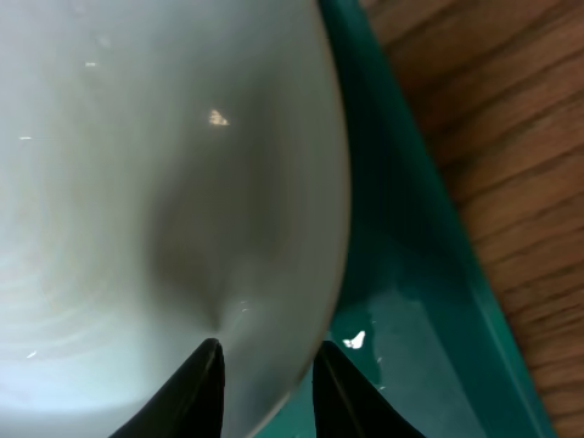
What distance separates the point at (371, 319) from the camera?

106 mm

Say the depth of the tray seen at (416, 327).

107 mm

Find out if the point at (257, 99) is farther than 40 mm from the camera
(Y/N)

Y

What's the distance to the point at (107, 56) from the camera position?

84 mm

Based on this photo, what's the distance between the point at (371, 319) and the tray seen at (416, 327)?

12 mm

